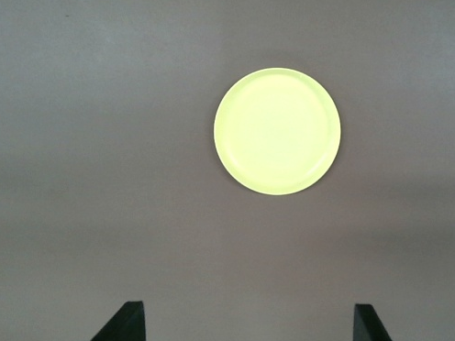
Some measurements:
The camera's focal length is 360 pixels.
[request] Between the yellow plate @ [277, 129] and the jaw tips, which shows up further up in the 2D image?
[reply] The yellow plate @ [277, 129] is further up in the 2D image.
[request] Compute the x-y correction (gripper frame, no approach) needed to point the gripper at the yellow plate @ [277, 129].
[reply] Move 1.6 cm right and 9.7 cm up.
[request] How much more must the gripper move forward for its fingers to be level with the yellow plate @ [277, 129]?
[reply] About 38.1 cm, forward only.
